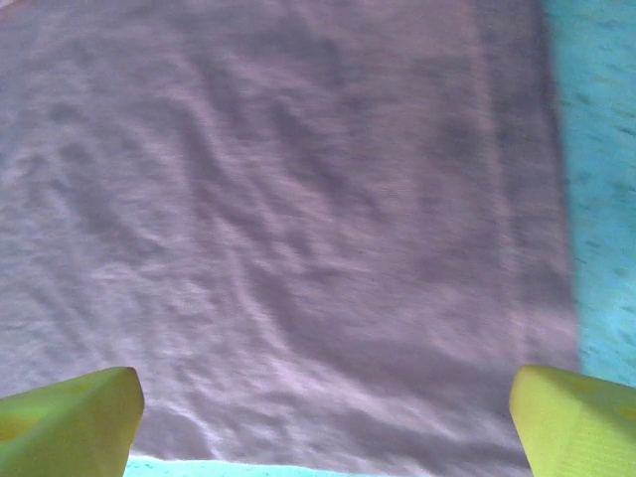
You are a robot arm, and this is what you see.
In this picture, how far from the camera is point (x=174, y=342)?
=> 21cm
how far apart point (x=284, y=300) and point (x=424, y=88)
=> 11cm
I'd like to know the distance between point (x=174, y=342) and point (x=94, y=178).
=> 10cm
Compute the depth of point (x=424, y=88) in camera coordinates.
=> 15cm
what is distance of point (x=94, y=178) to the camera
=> 21cm
